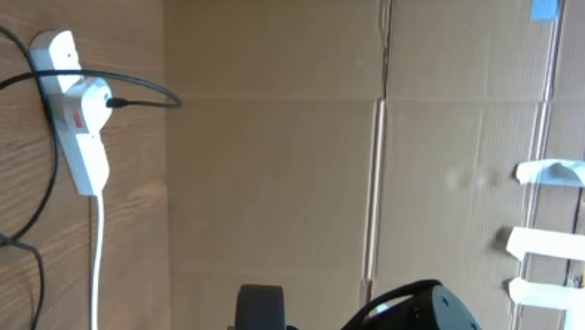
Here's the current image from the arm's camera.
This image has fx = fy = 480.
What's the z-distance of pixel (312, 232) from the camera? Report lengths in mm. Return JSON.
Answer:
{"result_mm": 1053}
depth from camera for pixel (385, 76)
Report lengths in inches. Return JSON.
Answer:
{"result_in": 39.2}
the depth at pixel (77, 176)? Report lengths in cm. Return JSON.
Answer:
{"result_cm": 58.3}
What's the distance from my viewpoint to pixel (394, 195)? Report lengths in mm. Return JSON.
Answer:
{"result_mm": 1033}
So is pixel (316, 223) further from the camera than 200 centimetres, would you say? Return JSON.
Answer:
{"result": false}
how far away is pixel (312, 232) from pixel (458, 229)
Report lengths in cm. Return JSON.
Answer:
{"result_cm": 29.8}
